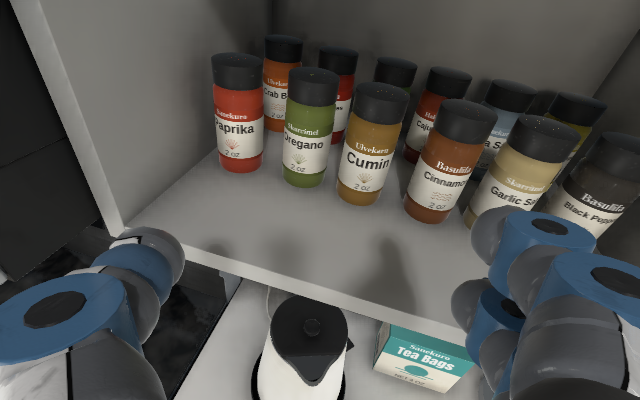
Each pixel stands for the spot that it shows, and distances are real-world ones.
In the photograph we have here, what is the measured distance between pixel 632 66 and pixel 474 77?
0.141 metres

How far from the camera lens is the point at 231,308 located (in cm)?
70.2

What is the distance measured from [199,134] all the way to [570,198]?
32.9 cm

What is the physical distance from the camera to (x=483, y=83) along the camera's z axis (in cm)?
37.1

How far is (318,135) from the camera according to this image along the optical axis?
0.264 meters

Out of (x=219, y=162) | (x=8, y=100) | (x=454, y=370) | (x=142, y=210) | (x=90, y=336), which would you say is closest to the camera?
(x=90, y=336)

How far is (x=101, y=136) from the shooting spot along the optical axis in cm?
19.4

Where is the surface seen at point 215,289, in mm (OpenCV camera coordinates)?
(-238, 204, 696)

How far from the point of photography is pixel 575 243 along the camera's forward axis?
0.079 meters

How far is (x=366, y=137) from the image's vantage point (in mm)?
245

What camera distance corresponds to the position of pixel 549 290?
6.8cm

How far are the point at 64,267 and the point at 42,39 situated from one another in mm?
770

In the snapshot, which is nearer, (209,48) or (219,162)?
(209,48)

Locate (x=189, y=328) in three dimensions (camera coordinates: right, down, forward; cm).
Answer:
(-27.6, 27.2, 64.6)

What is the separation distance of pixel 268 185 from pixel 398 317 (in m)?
0.165

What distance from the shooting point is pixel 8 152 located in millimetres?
167

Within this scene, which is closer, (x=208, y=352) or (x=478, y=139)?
(x=478, y=139)

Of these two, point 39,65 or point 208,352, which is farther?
point 208,352

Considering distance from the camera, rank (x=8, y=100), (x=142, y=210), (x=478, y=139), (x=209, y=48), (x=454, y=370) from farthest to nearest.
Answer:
(x=454, y=370), (x=209, y=48), (x=142, y=210), (x=478, y=139), (x=8, y=100)

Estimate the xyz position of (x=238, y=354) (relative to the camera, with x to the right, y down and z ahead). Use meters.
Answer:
(-0.167, 0.317, 0.626)

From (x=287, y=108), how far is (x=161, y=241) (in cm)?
18.7

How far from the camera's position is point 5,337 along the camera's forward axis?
6.1 cm

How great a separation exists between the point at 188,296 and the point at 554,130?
0.728 meters
